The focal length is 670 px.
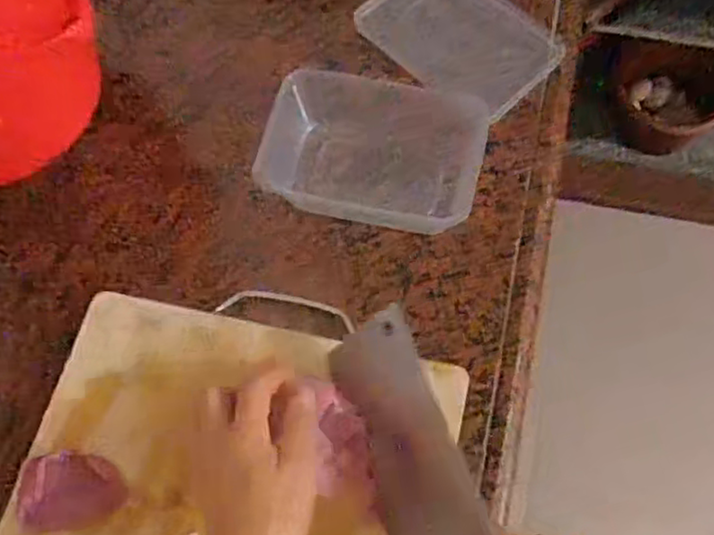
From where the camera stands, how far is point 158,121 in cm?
57.0

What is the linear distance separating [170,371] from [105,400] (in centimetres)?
4.5

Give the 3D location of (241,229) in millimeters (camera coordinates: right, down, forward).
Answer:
(-88, -29, 526)

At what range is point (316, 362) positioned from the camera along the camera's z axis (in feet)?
1.509

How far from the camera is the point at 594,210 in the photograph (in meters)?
1.402

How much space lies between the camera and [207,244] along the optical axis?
0.527 m

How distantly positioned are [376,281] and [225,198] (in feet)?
0.458

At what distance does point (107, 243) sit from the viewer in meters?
0.537

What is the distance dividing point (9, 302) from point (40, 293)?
2.3cm

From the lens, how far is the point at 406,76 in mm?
558

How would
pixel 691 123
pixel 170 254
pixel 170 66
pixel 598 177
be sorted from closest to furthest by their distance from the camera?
pixel 170 254 < pixel 170 66 < pixel 691 123 < pixel 598 177

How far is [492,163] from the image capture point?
0.528 m

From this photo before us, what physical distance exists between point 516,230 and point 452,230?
0.049 metres

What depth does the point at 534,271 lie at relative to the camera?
496mm

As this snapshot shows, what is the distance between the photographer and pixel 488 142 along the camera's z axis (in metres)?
0.532

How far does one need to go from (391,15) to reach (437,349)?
296mm

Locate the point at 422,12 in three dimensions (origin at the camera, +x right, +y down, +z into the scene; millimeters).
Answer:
(56, -215, 573)

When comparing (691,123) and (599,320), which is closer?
(691,123)

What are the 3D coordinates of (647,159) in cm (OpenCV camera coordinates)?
(58.3, -21.6, 130.6)

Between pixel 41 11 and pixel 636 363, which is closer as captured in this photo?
pixel 41 11

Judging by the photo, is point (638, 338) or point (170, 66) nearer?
point (170, 66)

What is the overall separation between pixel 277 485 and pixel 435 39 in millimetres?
383

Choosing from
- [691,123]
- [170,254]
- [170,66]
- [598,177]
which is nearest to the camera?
[170,254]
